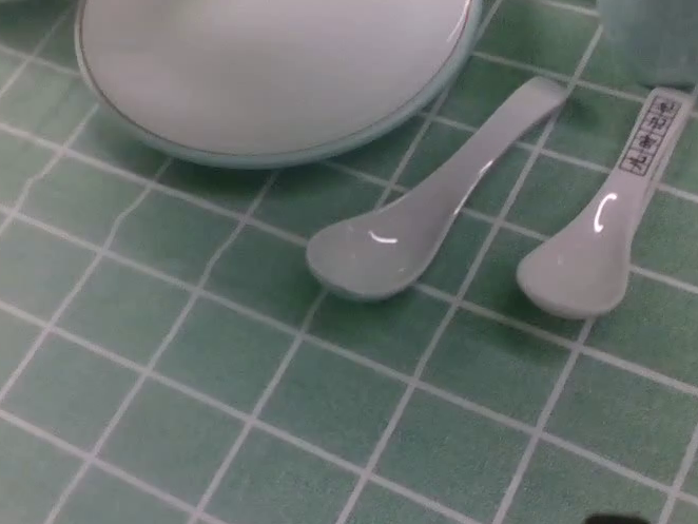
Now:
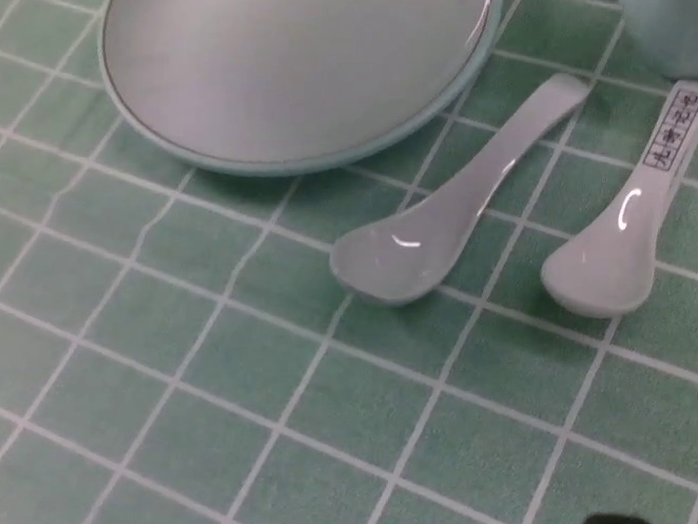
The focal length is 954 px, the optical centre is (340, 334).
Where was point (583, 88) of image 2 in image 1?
[561, 91]
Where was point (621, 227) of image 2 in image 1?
[597, 230]
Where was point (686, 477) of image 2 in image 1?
[656, 478]
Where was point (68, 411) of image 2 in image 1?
[37, 399]
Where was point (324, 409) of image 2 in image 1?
[297, 403]
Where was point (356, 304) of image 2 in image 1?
[331, 299]
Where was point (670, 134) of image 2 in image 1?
[646, 140]
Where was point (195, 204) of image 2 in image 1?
[171, 194]
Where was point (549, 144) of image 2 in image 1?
[527, 146]
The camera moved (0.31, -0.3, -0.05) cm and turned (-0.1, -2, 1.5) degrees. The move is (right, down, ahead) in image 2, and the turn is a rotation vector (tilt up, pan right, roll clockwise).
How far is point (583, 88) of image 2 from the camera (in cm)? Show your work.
Match in image 1: (561, 91)
Lens distortion: small
With the camera's turn undone = (561, 91) rotated by (0.1, 2, -1.5) degrees = (590, 81)
Shift in x = 590 - 583 = 7 px, too small to triangulate
Depth by eye ≈ 39.4 cm
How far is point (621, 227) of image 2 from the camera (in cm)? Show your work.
Match in image 1: (597, 230)
Lens distortion: small
With the camera's turn undone = (597, 230) rotated by (0.1, 2, -1.5) degrees = (630, 220)
Shift in x = 630 - 621 = 9 px, too small to triangulate
Depth by eye ≈ 36.4 cm
